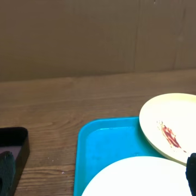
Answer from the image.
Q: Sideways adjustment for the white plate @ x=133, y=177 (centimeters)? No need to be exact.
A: 5 centimeters to the right
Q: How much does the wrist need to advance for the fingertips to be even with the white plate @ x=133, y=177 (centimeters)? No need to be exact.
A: 11 centimeters
